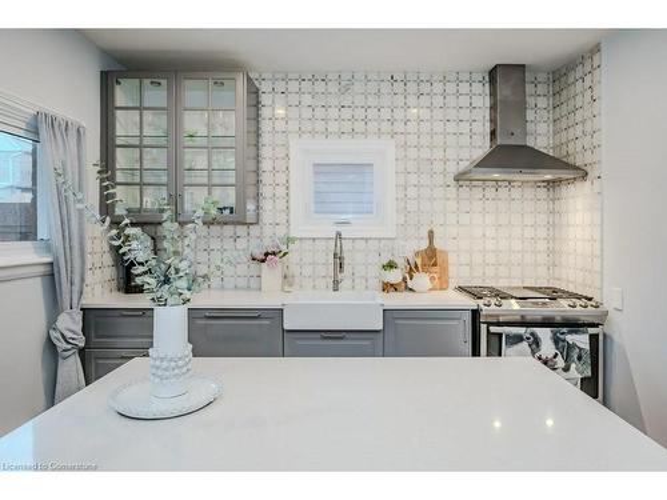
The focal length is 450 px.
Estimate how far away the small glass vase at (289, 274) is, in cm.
329.3
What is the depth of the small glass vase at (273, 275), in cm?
319.7
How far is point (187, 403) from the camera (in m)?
1.141
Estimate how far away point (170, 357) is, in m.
1.133
